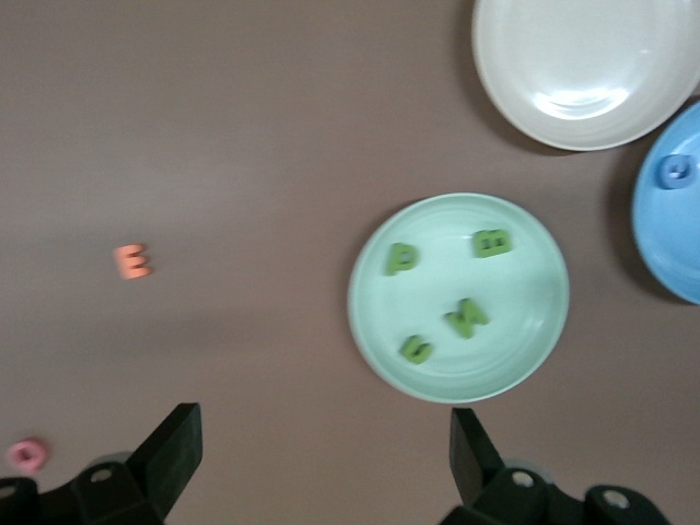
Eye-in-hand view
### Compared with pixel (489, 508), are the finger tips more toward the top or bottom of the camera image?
Top.

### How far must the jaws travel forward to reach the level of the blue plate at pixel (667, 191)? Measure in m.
Around 0.231 meters.

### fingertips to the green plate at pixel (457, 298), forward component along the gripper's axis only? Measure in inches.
Around 9.7 inches.

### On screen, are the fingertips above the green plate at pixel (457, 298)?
No.

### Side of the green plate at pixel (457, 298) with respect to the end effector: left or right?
Right.

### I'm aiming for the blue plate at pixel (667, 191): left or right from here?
Right.

